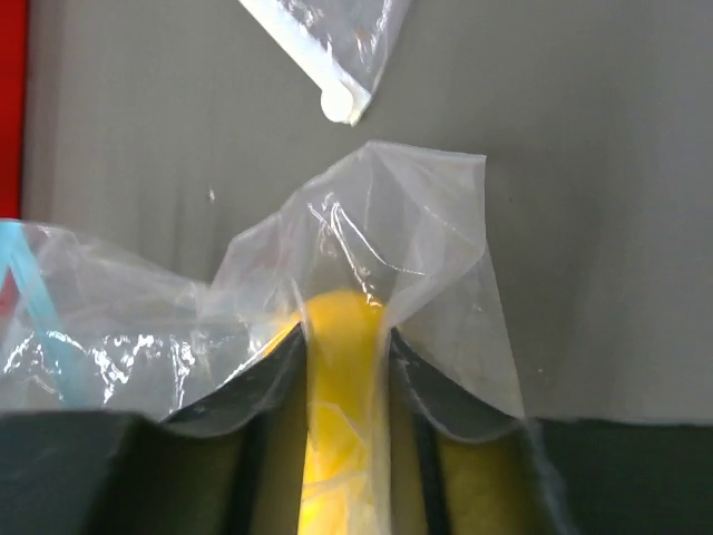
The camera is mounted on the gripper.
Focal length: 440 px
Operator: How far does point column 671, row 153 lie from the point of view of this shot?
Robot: 12.8 cm
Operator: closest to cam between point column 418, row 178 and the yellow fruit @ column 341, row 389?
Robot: the yellow fruit @ column 341, row 389
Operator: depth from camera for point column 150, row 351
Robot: 26.4 cm
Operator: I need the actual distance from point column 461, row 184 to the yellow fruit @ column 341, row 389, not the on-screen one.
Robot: 8.6 cm
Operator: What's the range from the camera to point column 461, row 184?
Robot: 16.3 cm
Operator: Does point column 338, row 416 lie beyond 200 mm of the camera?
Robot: no
